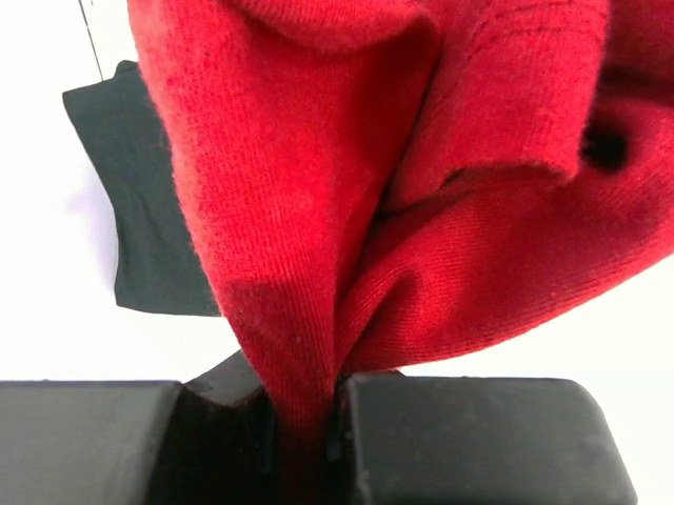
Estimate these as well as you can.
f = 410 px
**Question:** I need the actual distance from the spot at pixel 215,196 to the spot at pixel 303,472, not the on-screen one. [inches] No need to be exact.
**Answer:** about 2 inches

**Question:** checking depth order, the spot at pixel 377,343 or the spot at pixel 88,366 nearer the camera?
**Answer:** the spot at pixel 377,343

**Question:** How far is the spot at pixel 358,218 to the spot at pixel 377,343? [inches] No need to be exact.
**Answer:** about 1 inch

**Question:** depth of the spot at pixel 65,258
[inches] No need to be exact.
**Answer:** about 15 inches

